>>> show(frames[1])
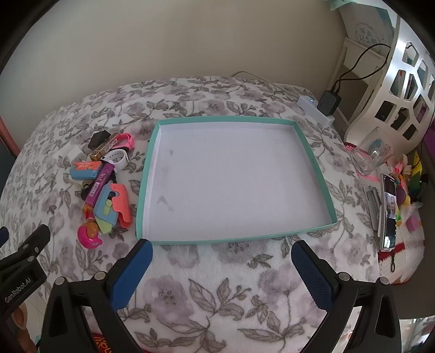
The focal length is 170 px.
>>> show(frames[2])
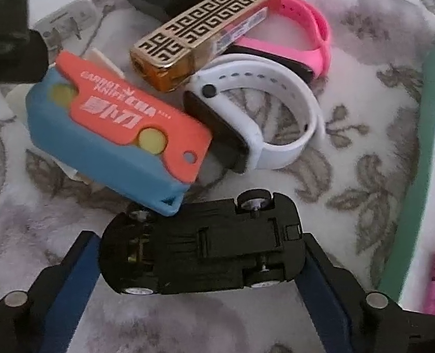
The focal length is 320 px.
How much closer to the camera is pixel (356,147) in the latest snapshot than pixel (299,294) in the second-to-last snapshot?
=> 4.7 centimeters.
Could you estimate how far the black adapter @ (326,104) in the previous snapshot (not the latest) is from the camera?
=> About 32.4 centimeters.
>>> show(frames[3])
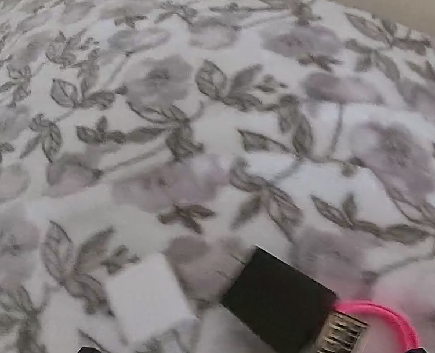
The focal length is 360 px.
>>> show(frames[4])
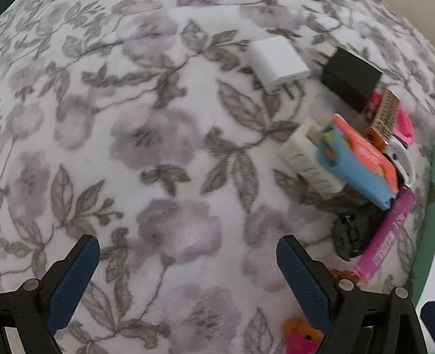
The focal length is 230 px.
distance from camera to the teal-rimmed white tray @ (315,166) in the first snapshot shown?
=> About 26.4 centimeters.
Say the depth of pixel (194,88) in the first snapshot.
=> About 41.1 centimeters.
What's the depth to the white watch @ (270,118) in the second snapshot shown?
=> About 14.4 centimeters.
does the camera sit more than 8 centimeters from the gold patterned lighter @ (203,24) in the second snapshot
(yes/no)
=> Yes.
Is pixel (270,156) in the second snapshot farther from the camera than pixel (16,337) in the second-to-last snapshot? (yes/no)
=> No.
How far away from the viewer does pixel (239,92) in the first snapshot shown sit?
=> About 40.3 centimeters.
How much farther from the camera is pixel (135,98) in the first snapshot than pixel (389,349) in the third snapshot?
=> 22.0 centimeters.
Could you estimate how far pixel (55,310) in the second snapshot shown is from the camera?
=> About 7.1 centimeters.
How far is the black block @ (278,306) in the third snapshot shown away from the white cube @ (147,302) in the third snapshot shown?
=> About 7.1 centimeters.
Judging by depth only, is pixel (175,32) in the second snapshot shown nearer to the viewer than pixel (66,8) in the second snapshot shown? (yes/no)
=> Yes.
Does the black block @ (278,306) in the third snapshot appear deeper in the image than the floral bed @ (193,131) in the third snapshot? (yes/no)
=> No.
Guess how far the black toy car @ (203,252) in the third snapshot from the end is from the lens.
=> About 10.5 centimeters.
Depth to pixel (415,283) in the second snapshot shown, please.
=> About 11.8 centimeters.
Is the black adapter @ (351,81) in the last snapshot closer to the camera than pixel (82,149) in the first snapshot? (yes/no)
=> Yes.
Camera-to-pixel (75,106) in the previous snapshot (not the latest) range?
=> About 30.9 centimeters.
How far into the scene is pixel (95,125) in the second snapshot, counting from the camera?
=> About 9.8 centimeters.
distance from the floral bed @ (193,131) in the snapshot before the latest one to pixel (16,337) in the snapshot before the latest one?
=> About 19.8 centimeters.
